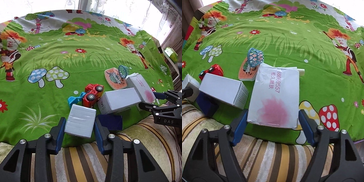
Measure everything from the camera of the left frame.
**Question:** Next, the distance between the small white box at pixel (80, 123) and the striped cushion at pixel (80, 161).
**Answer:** 5.0cm

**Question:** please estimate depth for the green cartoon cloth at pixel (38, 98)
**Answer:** 16.4cm

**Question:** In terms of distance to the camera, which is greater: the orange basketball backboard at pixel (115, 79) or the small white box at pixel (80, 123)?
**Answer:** The orange basketball backboard

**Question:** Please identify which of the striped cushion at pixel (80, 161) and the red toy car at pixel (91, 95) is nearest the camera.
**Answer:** The striped cushion

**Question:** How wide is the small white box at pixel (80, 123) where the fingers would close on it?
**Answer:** 3.4cm

